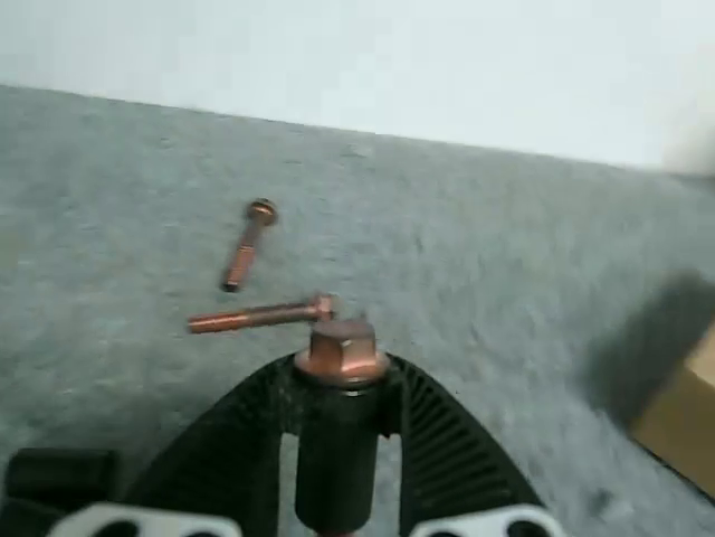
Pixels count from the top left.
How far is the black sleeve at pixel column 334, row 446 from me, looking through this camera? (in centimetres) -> 11.1
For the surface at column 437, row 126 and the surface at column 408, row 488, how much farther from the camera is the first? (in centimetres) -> 35.7
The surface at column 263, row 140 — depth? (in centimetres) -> 44.2
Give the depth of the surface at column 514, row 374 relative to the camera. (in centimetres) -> 26.4
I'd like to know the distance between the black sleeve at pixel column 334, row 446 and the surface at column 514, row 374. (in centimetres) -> 17.5
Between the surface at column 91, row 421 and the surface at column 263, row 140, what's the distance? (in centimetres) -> 28.8
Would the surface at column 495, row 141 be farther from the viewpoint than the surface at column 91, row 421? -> Yes.
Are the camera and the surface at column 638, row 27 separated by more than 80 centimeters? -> No.
